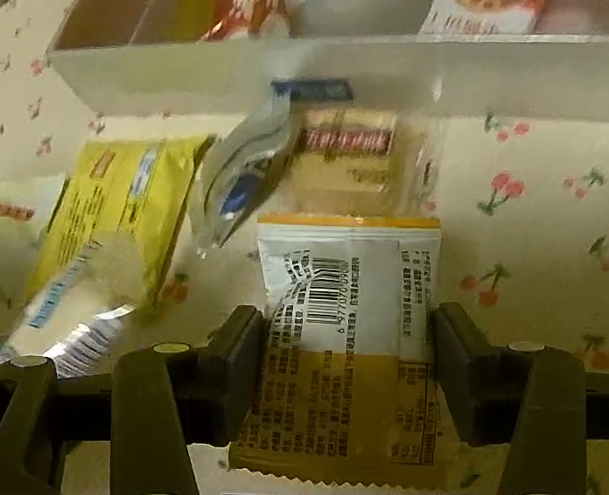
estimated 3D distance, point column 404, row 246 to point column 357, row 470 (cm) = 5
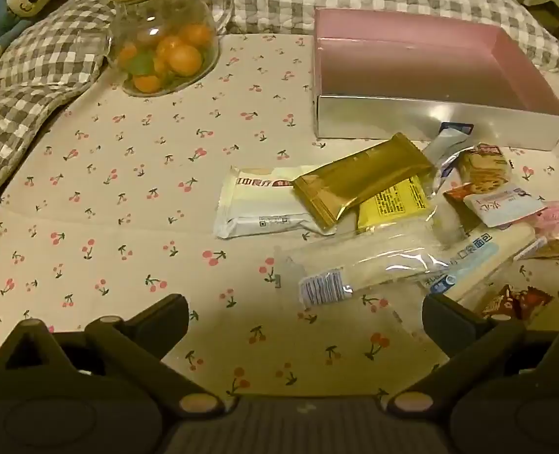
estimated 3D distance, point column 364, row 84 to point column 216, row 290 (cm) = 26
